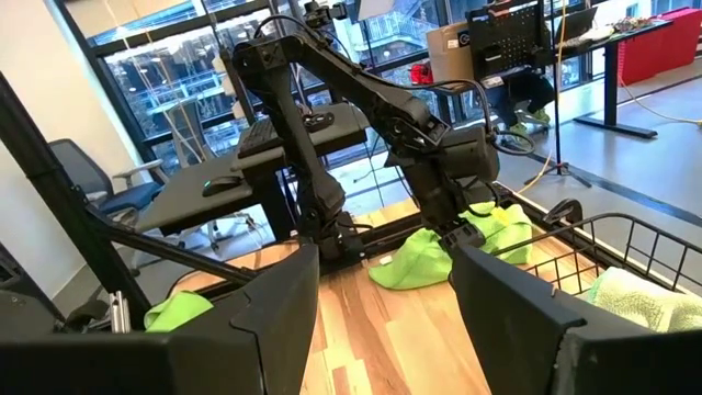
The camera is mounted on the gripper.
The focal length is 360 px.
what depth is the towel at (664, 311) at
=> Close to 27.3 cm.
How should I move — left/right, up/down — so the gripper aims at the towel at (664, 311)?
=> Slide 22.7 cm right and 12.3 cm down.
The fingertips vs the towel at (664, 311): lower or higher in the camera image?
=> In the camera image, the fingertips appear higher than the towel at (664, 311).
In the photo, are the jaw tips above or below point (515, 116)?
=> In the photo, the jaw tips are below point (515, 116).
